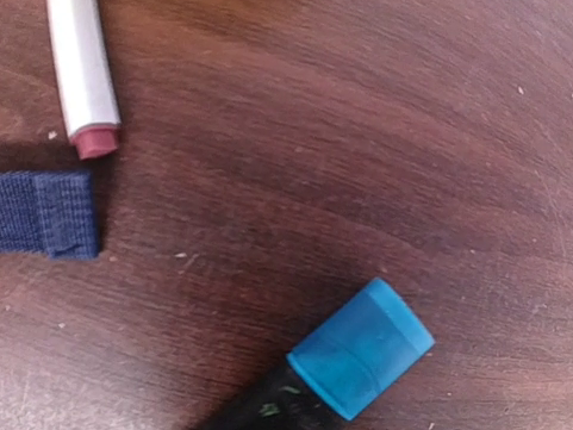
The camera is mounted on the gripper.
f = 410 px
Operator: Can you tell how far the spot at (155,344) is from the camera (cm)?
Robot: 10.4cm
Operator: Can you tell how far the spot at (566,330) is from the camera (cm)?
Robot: 12.9cm
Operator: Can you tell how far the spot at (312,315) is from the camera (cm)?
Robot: 11.1cm
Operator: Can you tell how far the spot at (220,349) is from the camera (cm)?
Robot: 10.7cm
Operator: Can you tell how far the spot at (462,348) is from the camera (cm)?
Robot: 12.0cm
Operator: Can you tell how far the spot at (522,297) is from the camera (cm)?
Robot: 12.4cm
